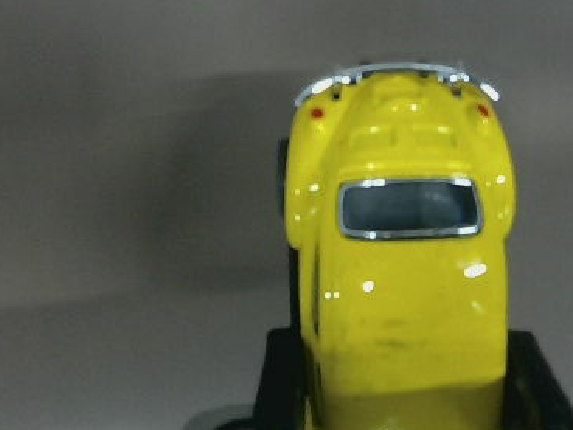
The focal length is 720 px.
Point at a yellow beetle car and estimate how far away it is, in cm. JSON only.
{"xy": [398, 176], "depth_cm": 13.0}
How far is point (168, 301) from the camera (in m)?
0.20
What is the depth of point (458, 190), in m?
0.13
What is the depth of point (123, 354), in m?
0.20
